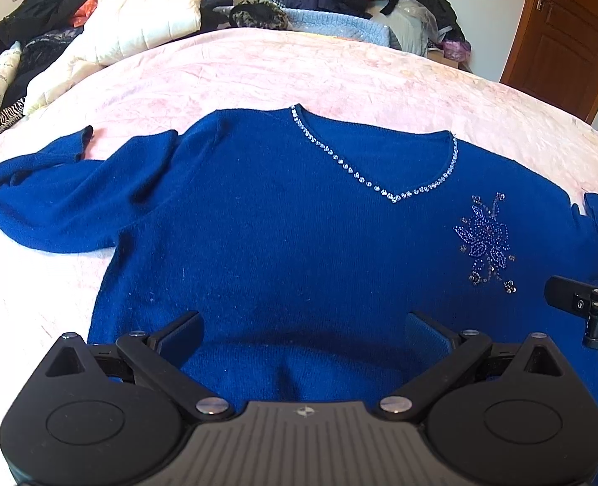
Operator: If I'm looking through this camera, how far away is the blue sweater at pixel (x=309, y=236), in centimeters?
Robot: 22.8 cm
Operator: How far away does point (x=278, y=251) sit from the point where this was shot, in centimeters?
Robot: 21.8 cm
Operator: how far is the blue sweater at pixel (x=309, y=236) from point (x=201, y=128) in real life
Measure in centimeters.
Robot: 16.7 cm
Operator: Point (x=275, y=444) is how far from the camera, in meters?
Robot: 0.049 m
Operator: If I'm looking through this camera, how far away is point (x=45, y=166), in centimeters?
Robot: 25.5 cm
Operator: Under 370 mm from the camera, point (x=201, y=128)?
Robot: yes
